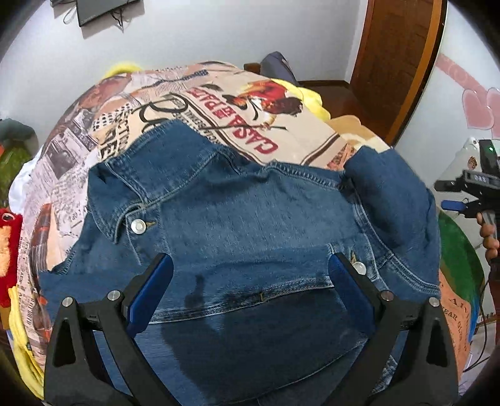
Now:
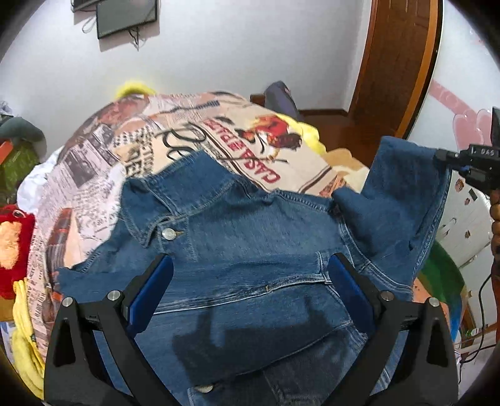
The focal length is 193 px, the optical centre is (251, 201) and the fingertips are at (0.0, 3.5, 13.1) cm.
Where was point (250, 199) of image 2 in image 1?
[239, 175]
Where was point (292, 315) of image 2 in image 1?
[295, 333]
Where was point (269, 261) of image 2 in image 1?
[264, 260]
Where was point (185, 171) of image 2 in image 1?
[155, 146]
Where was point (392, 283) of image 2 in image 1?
[419, 282]
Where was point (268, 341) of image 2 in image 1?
[267, 365]
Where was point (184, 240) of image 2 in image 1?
[156, 234]
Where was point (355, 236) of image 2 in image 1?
[374, 221]
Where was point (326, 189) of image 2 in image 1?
[335, 160]
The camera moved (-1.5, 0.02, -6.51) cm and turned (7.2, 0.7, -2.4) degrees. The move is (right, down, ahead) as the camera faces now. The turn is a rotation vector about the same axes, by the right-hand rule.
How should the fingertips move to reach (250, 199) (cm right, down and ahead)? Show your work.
In image 1: (239, 175)
Lens distortion: small
With the camera's turn undone = (239, 175) rotated by (-7.2, -0.7, 2.4) degrees = (237, 199)
Disparity in x = 237 − 250 = -13 px
Pixels from centre = 237 − 251 = -14 px
Depth = (focal length × move right − pixels from centre × move ahead) / disparity = (193 × (-1.5) − (-14) × (-6.51)) / (-13) = (-289.5 − 91.14) / (-13) = -380.64 / (-13) = 29.3 cm
Right of the camera = (x − centre x) × depth / focal length = (250 − 251) × 29.3 / 193 = -0.2 cm
Down from the camera = (y − centre y) × depth / focal length = (199 − 201) × 29.3 / 193 = -0.3 cm
From the fingertips = (right, down, depth) − fingertips = (-0.2, -0.3, 29.3) − (0.0, 3.5, 13.1) = (-0.2, -3.8, 16.2) cm
Between the fingers? no
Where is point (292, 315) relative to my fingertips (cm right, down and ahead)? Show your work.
In image 1: (295, 333)
Lens distortion: too large to triangulate
Depth ≈ 18.3 cm
Right of the camera ≈ 4.5 cm
Down from the camera ≈ 12.8 cm
From the fingertips = (right, down, depth) − fingertips = (4.5, 12.8, 18.3) − (0.0, 3.5, 13.1) = (4.5, 9.3, 5.2) cm
Between the fingers? no
